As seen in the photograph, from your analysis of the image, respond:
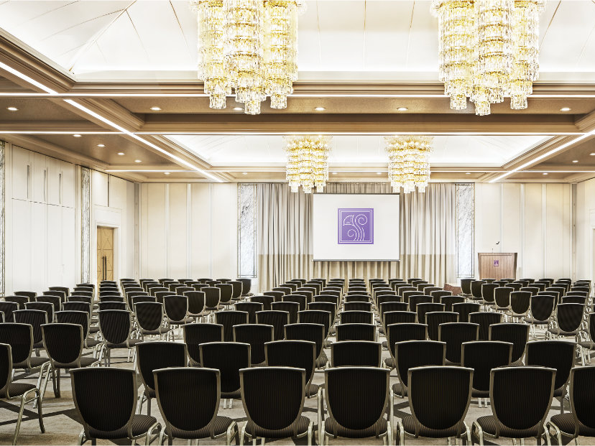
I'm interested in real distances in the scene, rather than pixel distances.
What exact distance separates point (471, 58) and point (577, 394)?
10.8 feet

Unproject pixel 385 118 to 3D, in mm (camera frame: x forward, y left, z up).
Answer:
(11228, -1592, 1878)

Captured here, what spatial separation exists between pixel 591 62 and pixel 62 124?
8.97 metres

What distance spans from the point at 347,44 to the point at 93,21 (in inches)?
127

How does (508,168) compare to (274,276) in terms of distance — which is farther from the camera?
(274,276)

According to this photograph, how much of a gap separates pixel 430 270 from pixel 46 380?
16186 millimetres

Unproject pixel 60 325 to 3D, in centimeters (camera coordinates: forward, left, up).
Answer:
(621, 224, -98)

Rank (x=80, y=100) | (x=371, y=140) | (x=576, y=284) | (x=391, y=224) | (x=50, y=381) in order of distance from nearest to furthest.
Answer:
(x=50, y=381)
(x=80, y=100)
(x=576, y=284)
(x=371, y=140)
(x=391, y=224)

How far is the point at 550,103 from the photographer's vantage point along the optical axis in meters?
9.64

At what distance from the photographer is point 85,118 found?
1129cm

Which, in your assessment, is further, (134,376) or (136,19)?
(136,19)

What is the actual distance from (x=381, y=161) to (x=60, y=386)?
41.8 feet

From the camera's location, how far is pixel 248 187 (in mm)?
21010

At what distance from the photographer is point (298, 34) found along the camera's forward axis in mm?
8363

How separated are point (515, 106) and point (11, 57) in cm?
570

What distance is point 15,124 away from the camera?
1202cm

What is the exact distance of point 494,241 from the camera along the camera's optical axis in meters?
20.3

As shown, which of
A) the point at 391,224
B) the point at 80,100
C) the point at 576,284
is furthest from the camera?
the point at 391,224

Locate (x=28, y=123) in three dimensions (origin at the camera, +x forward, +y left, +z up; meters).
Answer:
(11.97, 4.87, 1.81)

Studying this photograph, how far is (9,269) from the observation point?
1331cm

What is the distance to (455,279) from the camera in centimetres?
2052

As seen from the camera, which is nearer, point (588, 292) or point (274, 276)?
point (588, 292)

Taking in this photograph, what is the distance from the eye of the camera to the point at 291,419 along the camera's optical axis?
3958 mm
